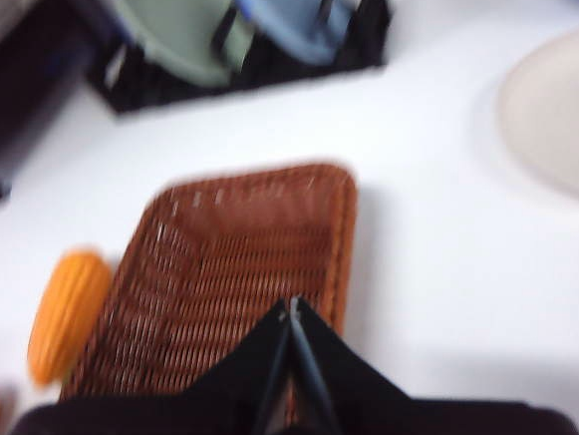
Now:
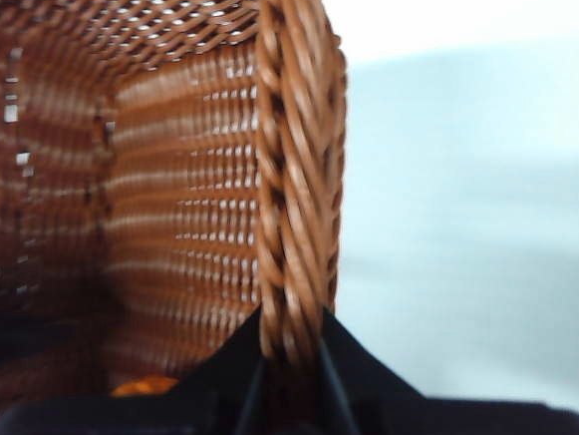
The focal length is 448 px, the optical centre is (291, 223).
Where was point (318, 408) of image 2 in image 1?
on the gripper
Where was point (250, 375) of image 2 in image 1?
on the gripper
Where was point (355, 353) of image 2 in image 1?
on the gripper
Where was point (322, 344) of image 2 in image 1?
on the gripper
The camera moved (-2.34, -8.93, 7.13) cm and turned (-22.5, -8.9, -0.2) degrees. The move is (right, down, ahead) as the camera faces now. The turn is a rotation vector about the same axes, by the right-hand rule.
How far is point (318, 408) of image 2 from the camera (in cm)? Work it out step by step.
In image 1: it moves with the camera, so can't triangulate
Estimated depth: about 10.3 cm
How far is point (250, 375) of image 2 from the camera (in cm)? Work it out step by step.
In image 1: it moves with the camera, so can't triangulate
Estimated depth: about 8.8 cm
